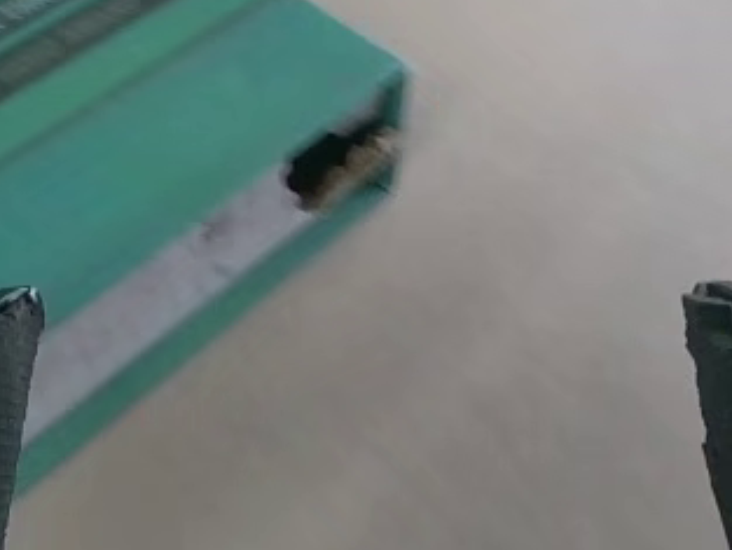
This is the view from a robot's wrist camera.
Question: Tell me how far it is between the spot at pixel (419, 228) and the spot at pixel (263, 134). (in centimetres) Leave out the unit.
Answer: 3

Question: Find the distance between the spot at pixel (263, 134) and the camera. (in centimetres) Leave out the unit.
Answer: 13

Question: what depth is the spot at pixel (419, 228) at
(in centimetres) Leave out the unit.
Answer: 14

Question: Tell me which of the spot at pixel (651, 5) and the spot at pixel (54, 19) sits nearer to the lens.
Answer: spot at pixel (54, 19)

Question: Estimate the distance between the camera and the spot at pixel (431, 328). (in centimetres) Leave out the unit.
Answer: 13

